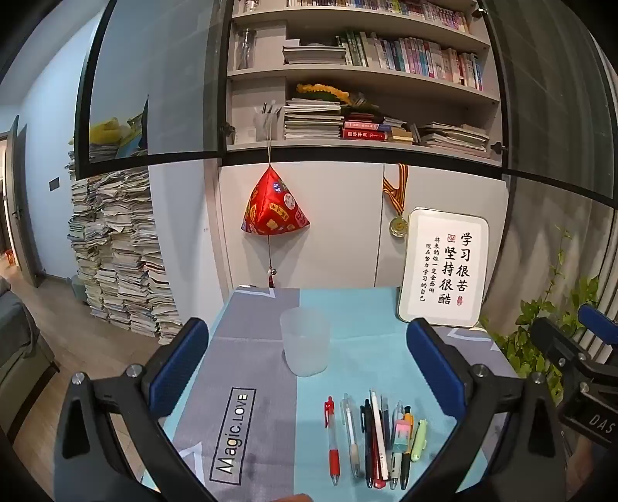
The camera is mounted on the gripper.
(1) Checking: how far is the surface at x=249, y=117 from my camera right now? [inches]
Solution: 27.7 in
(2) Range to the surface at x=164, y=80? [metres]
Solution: 0.450 m
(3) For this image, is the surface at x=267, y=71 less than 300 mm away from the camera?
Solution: no
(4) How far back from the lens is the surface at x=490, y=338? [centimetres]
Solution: 37.0 cm
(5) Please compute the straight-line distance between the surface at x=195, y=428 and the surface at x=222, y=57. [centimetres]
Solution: 94.6 cm
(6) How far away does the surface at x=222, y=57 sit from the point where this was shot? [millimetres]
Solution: 540 mm
